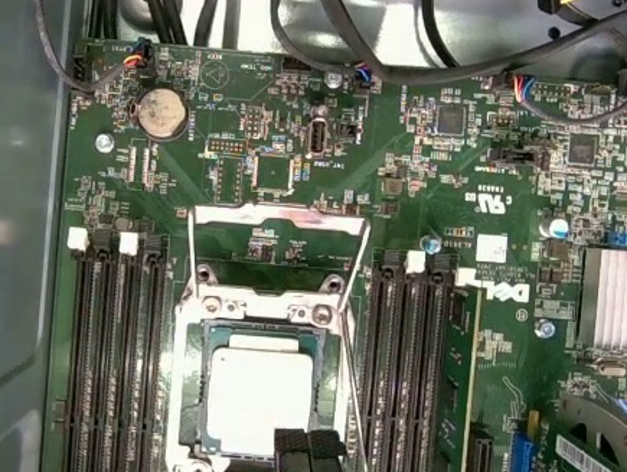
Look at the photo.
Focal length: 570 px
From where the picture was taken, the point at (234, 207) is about 24 cm away.
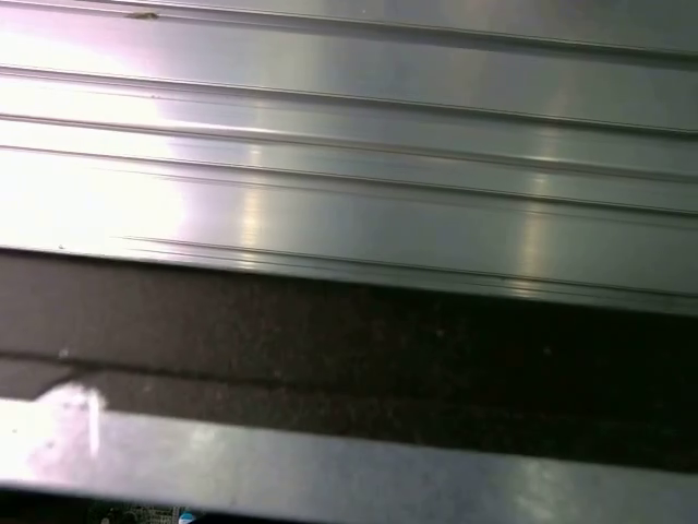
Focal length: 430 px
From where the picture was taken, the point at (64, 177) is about 23 cm away.
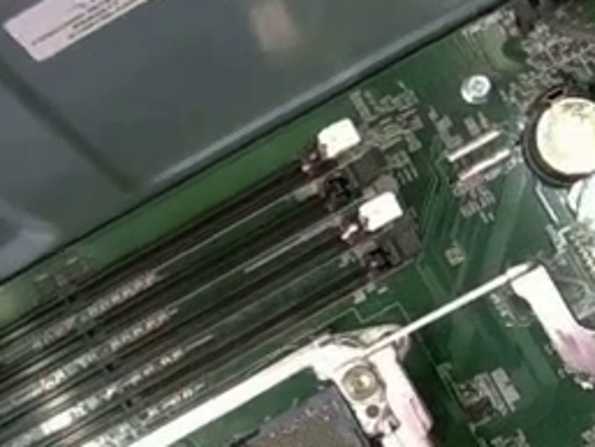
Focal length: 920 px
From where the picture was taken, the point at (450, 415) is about 23 cm away.
